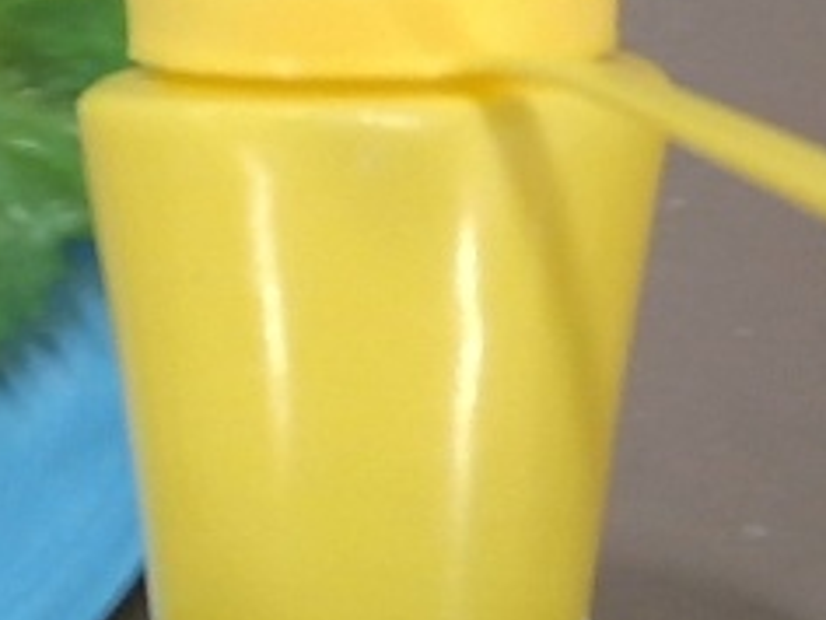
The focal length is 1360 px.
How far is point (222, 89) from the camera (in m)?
0.092
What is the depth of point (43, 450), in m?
0.263
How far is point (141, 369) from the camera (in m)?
0.099
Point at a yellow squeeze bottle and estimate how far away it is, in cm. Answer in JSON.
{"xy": [372, 243], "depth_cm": 9.1}
